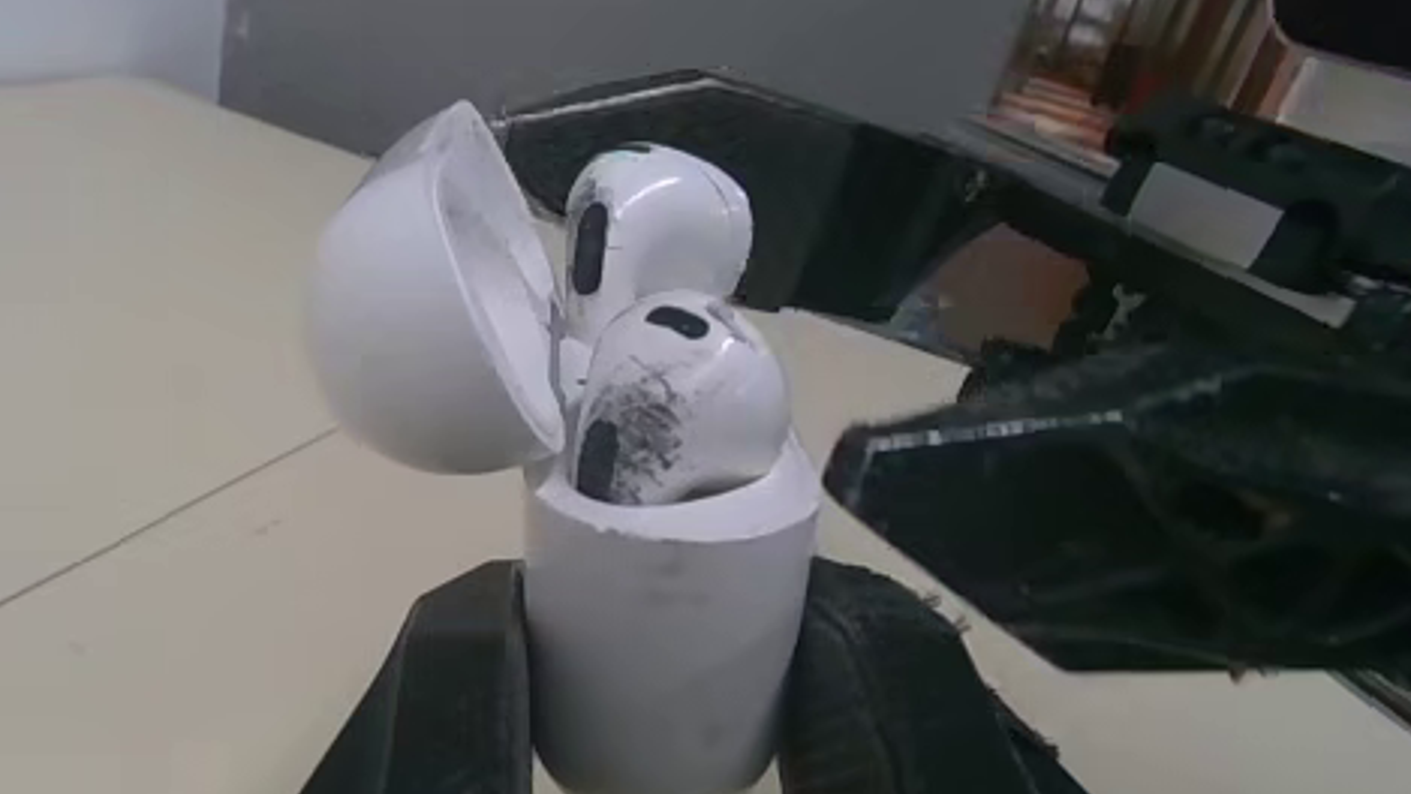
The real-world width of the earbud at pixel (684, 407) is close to 1.3 cm.
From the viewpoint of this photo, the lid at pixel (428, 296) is 7.1 cm away.
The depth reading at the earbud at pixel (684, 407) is 7.3 cm.
